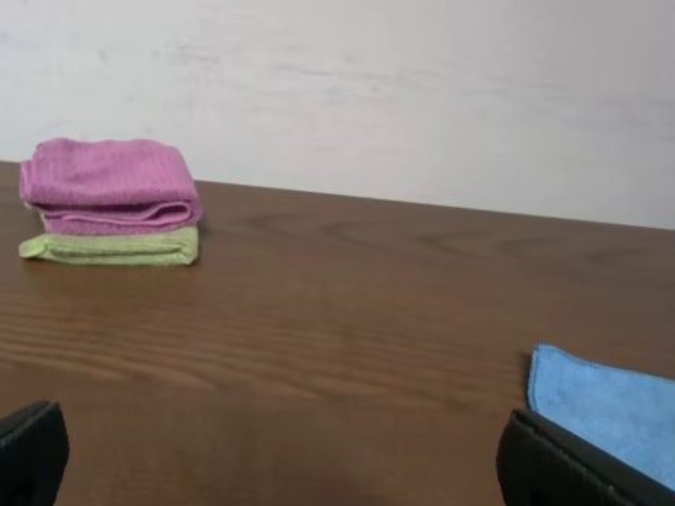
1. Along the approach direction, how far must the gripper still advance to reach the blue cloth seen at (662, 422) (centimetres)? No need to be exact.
18 cm
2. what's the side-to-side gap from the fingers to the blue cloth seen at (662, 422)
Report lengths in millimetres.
274 mm right
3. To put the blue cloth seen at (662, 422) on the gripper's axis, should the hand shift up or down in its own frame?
down
